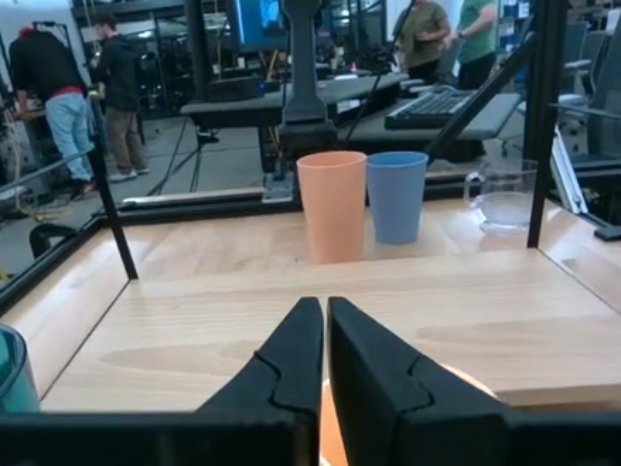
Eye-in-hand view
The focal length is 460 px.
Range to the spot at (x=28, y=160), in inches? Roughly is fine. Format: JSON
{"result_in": 170}
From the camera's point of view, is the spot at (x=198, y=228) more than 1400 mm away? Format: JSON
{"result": false}
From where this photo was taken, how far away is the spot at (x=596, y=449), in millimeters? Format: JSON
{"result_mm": 37}
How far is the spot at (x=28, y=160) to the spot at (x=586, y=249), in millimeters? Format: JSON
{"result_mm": 4939}
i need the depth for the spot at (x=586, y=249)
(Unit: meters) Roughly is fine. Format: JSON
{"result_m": 0.54}
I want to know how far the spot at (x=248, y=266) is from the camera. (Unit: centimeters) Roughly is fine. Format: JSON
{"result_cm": 57}
